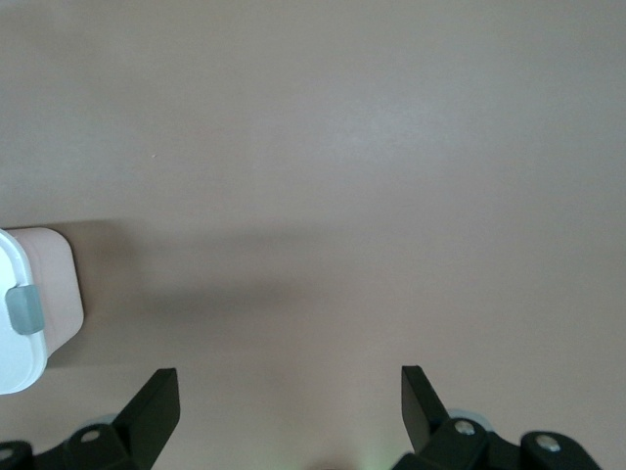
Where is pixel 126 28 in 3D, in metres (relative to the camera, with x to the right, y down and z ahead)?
(-0.293, -0.322, 0.582)

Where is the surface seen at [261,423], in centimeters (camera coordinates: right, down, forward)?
(-9.9, 34.4, 69.4)

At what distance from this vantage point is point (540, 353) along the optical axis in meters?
0.658

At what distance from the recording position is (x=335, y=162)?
610 millimetres

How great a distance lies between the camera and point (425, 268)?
637 millimetres

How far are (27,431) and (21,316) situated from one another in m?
0.368

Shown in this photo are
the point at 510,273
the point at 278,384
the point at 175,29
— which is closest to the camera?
the point at 175,29

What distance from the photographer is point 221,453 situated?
27.83 inches

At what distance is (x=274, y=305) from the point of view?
0.654 meters

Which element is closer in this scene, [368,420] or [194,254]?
[194,254]

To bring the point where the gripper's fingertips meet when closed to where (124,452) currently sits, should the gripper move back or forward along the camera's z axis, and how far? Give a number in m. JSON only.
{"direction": "back", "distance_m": 0.067}

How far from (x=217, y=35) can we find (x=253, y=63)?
0.226ft

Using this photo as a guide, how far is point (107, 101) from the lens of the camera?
602 millimetres

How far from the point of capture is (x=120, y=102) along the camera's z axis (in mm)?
601

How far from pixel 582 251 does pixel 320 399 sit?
20.31 inches

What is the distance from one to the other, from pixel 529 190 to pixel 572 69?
19.2 cm

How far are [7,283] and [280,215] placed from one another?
0.385m

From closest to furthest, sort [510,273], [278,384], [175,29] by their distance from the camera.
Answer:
[175,29] < [510,273] < [278,384]

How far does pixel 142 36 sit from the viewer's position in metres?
0.584

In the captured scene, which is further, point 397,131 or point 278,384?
point 278,384

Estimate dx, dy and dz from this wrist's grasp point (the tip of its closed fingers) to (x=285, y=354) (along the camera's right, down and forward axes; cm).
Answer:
(-4.3, 15.0, 50.6)

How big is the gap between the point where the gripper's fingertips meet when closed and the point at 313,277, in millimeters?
481

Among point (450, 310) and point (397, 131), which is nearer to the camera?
point (397, 131)

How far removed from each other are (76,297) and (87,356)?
124 millimetres

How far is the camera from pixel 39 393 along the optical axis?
2.279 feet

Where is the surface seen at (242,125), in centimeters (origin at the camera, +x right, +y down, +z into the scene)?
(-11.7, -17.7, 60.4)

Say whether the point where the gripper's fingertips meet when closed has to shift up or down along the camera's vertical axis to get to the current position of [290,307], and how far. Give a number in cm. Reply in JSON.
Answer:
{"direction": "down", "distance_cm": 6.3}
